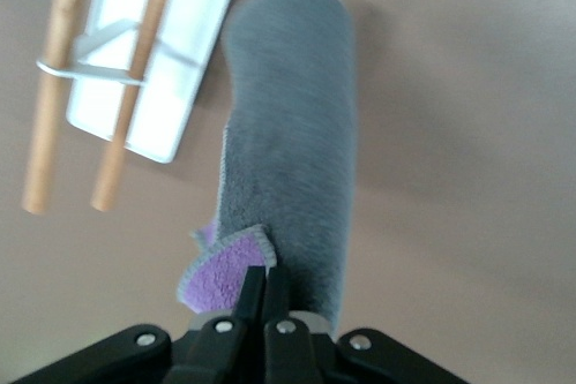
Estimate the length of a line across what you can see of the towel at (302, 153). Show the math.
Real size ≈ 5.6 cm
Edge pixels: (224, 145), (355, 160)
Apparent size = sqrt((355 - 224)^2 + (160 - 145)^2) = 132 px
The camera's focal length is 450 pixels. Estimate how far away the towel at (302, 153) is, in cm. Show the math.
Distance = focal length * real size / apparent size = 450 * 5.6 / 132 = 19.1 cm
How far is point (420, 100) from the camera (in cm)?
39.6
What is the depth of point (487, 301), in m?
0.488
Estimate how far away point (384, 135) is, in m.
0.413
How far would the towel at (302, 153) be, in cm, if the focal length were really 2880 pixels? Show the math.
Distance = focal length * real size / apparent size = 2880 * 5.6 / 132 = 122.2 cm
